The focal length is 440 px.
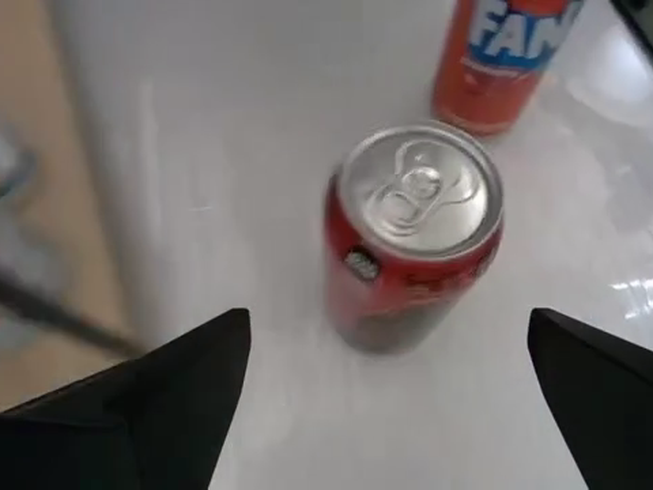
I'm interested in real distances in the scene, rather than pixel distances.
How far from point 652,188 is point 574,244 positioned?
3.03 inches

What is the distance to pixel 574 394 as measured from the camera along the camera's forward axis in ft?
0.277

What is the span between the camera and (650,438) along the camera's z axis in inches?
2.59

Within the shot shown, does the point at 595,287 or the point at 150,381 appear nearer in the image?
the point at 150,381

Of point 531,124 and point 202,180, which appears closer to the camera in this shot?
point 202,180

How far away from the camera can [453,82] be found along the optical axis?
269 millimetres

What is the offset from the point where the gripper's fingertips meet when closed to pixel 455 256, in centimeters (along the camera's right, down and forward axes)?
(2.5, -1.7, 2.5)

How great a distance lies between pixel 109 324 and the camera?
19.8cm

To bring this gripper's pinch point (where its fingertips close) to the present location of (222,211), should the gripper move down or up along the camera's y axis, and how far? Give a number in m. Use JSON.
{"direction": "up", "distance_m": 0.041}

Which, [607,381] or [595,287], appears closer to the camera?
[607,381]

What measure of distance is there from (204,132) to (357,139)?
0.103m

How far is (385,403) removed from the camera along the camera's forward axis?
0.747 ft

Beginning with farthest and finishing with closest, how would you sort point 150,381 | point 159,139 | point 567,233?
point 159,139, point 567,233, point 150,381

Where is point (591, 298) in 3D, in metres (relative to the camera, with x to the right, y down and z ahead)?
(0.157, 0.032, 0.252)

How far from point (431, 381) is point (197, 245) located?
0.508 feet

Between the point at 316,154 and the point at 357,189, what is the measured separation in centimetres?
15.7

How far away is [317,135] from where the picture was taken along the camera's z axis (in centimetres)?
30.0

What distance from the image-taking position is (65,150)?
0.790 ft

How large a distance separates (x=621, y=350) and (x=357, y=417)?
168 mm

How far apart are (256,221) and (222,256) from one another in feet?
0.098

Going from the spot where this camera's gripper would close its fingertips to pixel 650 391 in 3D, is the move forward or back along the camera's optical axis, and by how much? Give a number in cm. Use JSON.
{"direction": "back", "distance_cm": 4.3}

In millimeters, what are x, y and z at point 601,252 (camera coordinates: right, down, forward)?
(171, 5, 265)

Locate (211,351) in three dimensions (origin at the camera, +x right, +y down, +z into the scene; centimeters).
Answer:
(-2.2, 2.0, 8.3)

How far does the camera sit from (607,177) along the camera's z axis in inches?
11.36

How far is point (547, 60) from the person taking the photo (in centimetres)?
24.3

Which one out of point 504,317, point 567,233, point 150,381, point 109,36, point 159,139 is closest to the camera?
point 150,381

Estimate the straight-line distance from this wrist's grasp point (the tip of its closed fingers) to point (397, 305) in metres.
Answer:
0.046
